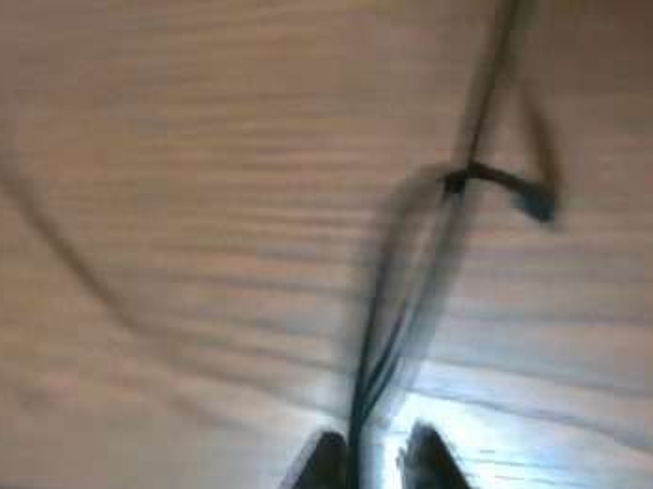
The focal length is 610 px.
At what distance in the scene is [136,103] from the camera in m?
0.25

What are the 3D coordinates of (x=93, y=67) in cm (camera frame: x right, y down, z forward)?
(-9.4, -7.1, 25.4)

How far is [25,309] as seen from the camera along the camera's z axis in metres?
0.28

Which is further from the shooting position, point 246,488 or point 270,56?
point 246,488

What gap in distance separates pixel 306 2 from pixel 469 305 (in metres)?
0.12

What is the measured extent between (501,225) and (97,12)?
18.0 cm

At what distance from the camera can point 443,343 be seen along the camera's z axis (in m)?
0.22

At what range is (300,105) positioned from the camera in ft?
0.75

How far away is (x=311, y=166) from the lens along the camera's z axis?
0.23 metres

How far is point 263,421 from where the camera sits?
0.811 feet

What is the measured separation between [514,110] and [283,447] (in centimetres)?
15.8

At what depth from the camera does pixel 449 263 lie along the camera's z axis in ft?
0.70

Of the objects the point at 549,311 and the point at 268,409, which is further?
the point at 268,409

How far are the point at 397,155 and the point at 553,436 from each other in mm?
116

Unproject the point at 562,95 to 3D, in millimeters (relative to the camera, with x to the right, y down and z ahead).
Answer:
(78, -49, 197)

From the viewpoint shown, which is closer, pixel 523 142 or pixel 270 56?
pixel 523 142

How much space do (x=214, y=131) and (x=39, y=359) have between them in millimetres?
136

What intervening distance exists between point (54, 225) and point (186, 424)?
0.339ft

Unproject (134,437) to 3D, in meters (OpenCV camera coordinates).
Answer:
(-0.084, 0.086, 0.269)

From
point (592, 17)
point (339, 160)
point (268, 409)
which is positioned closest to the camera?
point (592, 17)

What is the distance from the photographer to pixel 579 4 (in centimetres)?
19.2

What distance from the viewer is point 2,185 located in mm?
277

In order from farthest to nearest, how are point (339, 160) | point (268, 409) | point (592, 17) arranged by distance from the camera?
point (268, 409)
point (339, 160)
point (592, 17)
